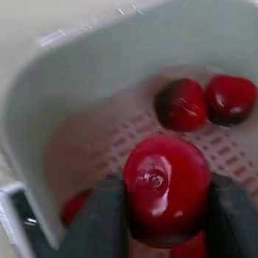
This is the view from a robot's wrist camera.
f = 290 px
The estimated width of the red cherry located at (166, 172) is 0.9 inches.
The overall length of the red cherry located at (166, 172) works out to 1.3 inches.
